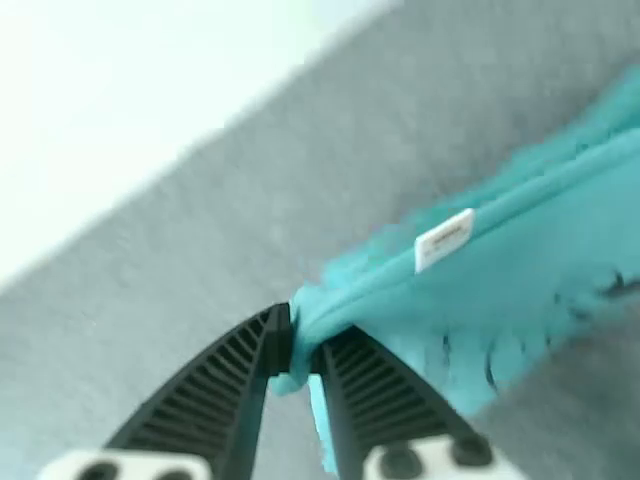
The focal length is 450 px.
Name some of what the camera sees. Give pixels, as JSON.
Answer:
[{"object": "teal shirt", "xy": [520, 271]}]

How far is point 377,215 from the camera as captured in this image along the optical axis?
0.382 meters

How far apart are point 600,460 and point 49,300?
1.740 feet

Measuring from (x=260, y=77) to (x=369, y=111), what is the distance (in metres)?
0.133

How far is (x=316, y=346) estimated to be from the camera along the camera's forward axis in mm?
122

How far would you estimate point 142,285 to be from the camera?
18.10 inches

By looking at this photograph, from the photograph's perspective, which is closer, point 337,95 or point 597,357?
point 597,357

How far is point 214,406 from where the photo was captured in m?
0.091

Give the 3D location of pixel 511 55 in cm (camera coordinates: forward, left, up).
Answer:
(37.5, -15.9, 15.3)

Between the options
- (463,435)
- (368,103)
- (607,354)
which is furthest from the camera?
(368,103)

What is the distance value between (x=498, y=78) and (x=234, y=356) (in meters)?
0.354

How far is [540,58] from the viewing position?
1.197 feet

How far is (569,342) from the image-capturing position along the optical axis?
0.303 meters

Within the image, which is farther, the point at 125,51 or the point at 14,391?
the point at 14,391

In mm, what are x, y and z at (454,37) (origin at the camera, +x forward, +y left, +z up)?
(400, -120, 179)

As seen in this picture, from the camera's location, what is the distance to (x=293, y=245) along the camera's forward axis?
1.328 feet

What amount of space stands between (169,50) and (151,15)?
35 mm

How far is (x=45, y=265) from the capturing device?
52.5 centimetres
